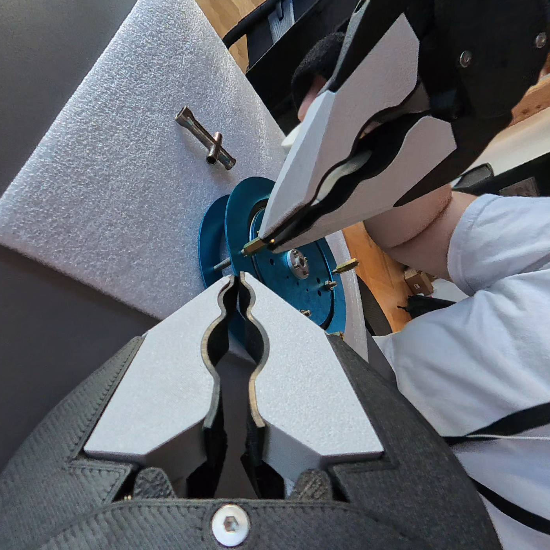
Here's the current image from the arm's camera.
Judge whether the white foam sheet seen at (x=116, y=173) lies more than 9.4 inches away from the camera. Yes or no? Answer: no
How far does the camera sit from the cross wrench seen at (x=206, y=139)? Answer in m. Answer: Maybe 0.208 meters.
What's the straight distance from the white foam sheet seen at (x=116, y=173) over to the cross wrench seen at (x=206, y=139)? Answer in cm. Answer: 7.6 centimeters
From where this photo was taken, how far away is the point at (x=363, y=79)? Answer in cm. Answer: Close to 14.5 centimeters.
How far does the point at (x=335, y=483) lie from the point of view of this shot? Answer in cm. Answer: Looks like 5.8 centimeters.
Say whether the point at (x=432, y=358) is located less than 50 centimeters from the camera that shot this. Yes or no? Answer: yes
